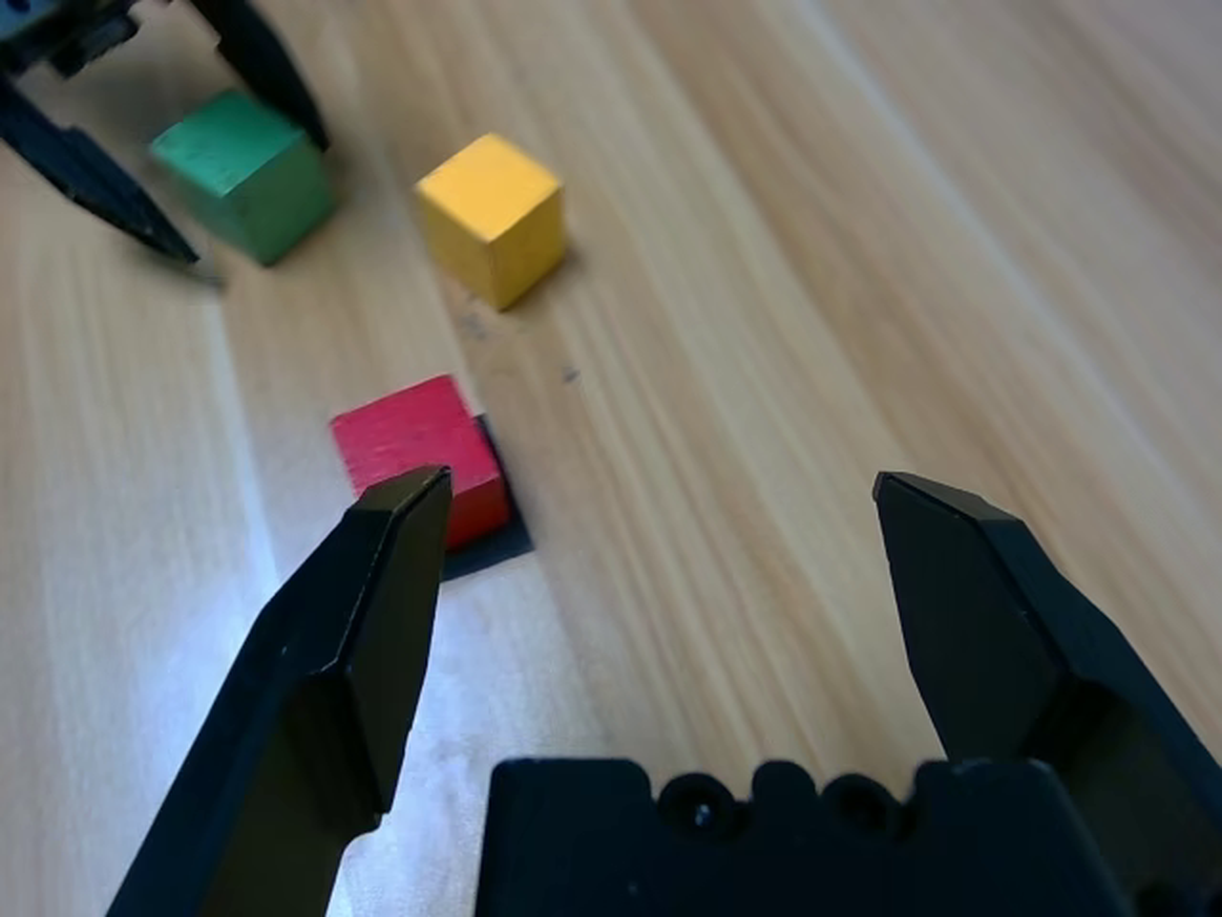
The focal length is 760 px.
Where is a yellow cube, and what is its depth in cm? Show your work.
Pixel: (489, 205)
Edges: (447, 161), (542, 273)
Span in the image = √((542 − 447)² + (273 − 161)²) = 147 px
Actual span ≈ 5.4 cm
Distance = focal length × actual span / span in the image = 760 × 5.4 / 147 = 27.9 cm
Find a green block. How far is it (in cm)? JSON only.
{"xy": [243, 163], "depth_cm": 27.4}
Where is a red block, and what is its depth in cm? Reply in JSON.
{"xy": [422, 425], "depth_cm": 22.8}
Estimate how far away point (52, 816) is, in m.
0.207
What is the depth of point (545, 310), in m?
0.300
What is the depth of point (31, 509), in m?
0.251
